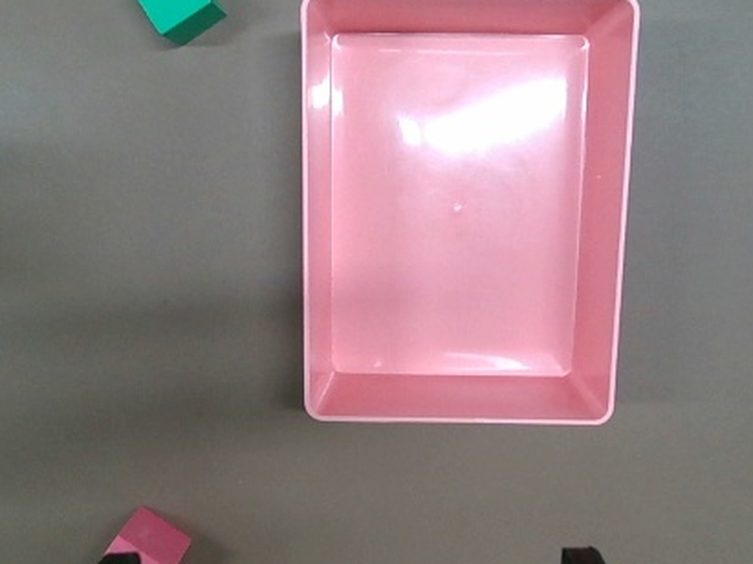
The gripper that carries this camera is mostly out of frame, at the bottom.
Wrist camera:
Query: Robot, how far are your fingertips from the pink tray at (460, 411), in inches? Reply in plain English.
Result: Something like 16.1 inches.
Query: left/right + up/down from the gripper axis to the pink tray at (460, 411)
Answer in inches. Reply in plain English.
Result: Go 2.5 inches to the right and 2.9 inches down.
